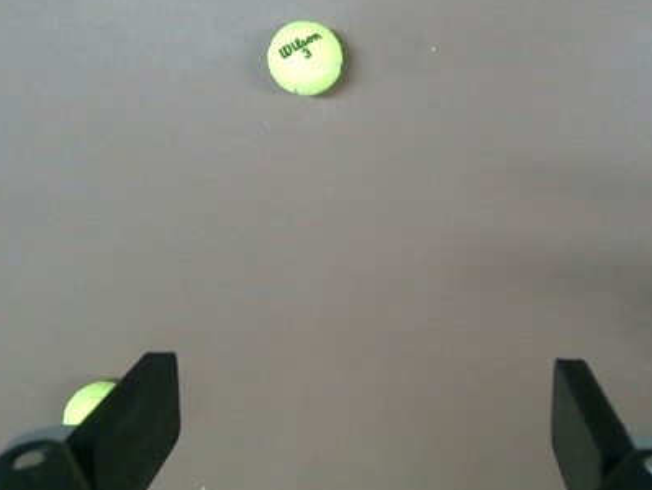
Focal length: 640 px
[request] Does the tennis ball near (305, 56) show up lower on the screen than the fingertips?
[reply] No.
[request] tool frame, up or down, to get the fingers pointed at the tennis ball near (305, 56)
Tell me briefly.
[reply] It's up.
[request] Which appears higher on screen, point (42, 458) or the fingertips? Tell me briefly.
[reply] The fingertips are higher in the picture.
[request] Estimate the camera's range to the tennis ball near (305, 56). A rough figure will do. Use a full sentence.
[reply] The tennis ball near (305, 56) has a depth from the camera of 57 centimetres.
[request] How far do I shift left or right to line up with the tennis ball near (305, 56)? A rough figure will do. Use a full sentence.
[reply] In the left-right direction, the tennis ball near (305, 56) is displaced from the claw by 8 centimetres left.
